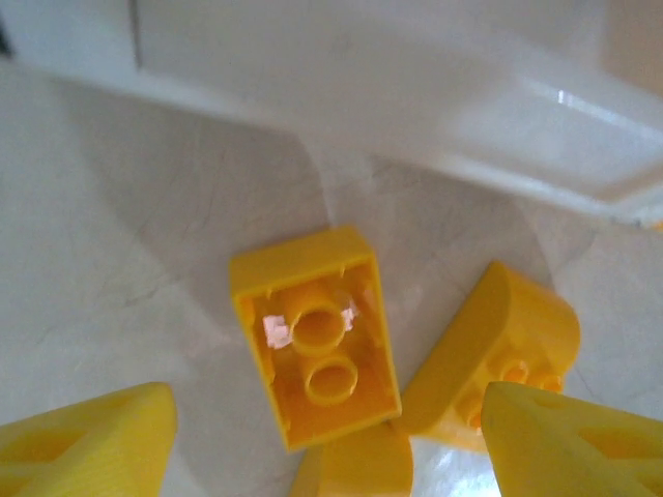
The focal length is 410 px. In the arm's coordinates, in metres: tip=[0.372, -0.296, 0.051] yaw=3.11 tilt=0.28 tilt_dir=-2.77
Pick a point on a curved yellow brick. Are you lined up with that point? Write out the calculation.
Curved yellow brick: pixel (497, 352)
Where the gripper would land: (321, 383)
Error right in the image ≈ 0.051 m
Error up in the image ≈ 0.000 m
Image right, in the arm's axes = (cos(yaw), sin(yaw)) = (cos(3.11), sin(3.11)) = (-1.000, 0.032)
Image up, in the arm's axes = (-sin(yaw), cos(yaw)) = (-0.032, -1.000)
Move = error right · image right + error up · image up = 0.051 · (-1.000, 0.032) + 0.000 · (-0.032, -1.000) = (-0.051, 0.002) m
New position = tip + move = (0.372, -0.296) + (-0.051, 0.002) = (0.321, -0.294) m
Distance to move = √((-0.051)² + 0.002²) = 0.051 m
Lined up (within 0.02 m)? 0.051 ≥ 0.02, so no
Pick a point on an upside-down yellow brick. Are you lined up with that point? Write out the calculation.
Upside-down yellow brick: pixel (316, 337)
Where the gripper would land: (321, 383)
Error right in the image ≈ -0.001 m
Error up in the image ≈ 0.014 m
Image right, in the arm's axes = (cos(yaw), sin(yaw)) = (cos(3.11), sin(3.11)) = (-1.000, 0.032)
Image up, in the arm's axes = (-sin(yaw), cos(yaw)) = (-0.032, -1.000)
Move = error right · image right + error up · image up = -0.001 · (-1.000, 0.032) + 0.014 · (-0.032, -1.000) = (0.001, -0.014) m
New position = tip + move = (0.372, -0.296) + (0.001, -0.014) = (0.373, -0.310) m
Distance to move = √(0.001² + (-0.014)²) = 0.014 m
Lined up (within 0.02 m)? 0.014 < 0.02, so yes
